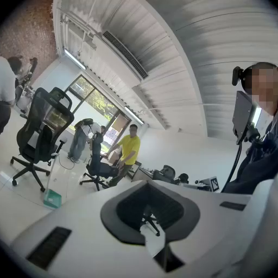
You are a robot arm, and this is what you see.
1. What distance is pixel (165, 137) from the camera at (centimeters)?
About 505.2 cm
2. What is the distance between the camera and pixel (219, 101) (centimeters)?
About 170.6 cm
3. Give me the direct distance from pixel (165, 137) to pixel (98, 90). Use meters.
About 5.509 m
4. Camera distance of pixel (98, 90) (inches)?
About 191.3 in
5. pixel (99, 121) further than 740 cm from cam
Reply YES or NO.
NO
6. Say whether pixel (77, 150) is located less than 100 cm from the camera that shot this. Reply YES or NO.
NO
